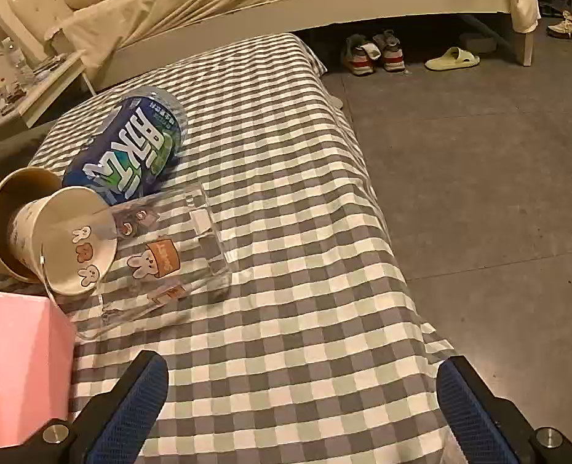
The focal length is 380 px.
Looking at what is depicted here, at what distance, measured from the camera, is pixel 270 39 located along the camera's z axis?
49.4 cm

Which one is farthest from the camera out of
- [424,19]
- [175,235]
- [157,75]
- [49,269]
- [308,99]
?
[424,19]

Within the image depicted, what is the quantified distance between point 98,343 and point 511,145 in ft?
3.794

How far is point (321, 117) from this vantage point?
0.313 metres

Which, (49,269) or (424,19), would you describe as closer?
(49,269)

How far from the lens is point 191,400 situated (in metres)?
0.174

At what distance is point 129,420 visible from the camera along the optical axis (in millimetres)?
82

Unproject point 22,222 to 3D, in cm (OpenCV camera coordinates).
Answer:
(-18.5, -1.0, 22.0)

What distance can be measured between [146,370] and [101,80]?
1628mm

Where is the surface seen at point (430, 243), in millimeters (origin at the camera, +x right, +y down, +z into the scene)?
(332, 25, 829)

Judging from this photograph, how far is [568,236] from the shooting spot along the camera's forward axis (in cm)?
73.2

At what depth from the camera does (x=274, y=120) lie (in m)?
0.330

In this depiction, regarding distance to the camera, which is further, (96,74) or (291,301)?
(96,74)

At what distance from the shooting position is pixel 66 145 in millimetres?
428

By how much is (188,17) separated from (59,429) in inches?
58.57

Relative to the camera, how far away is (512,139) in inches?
39.37

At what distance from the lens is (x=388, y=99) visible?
1.270 metres

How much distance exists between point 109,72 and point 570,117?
177.9cm

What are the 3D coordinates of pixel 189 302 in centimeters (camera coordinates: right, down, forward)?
(-5.7, 4.1, 21.6)

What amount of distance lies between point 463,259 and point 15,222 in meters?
0.811

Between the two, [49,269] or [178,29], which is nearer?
[49,269]

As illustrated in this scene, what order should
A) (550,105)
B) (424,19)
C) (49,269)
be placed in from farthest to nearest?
(424,19), (550,105), (49,269)

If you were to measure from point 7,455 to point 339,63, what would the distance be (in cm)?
172.4
